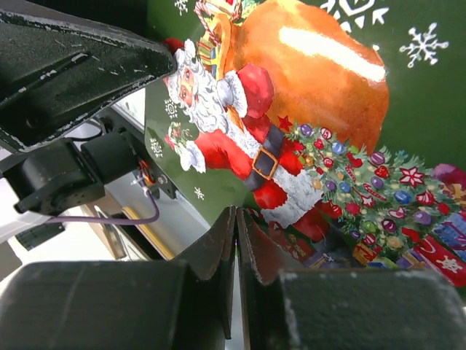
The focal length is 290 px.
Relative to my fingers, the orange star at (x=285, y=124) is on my right.
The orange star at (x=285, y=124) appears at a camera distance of 102 mm.
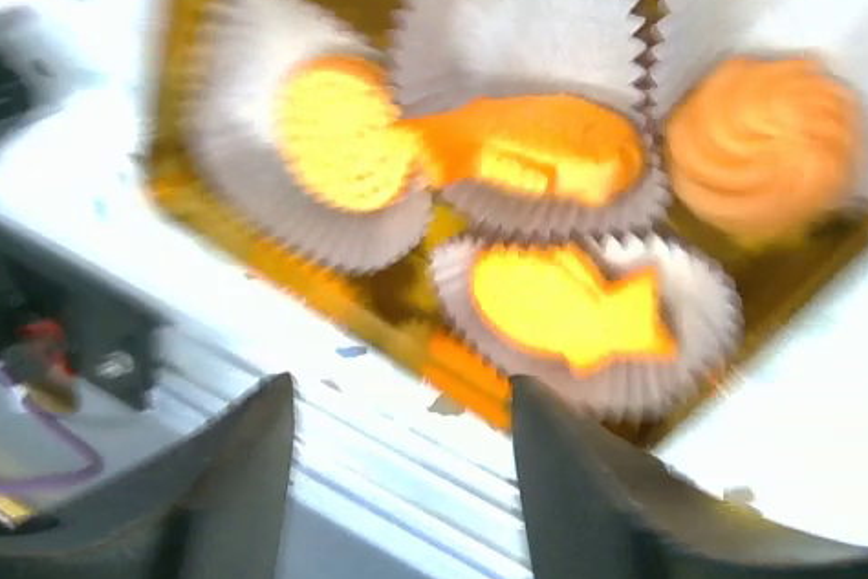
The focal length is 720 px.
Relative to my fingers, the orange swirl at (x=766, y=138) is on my right.
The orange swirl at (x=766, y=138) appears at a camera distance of 155 mm.
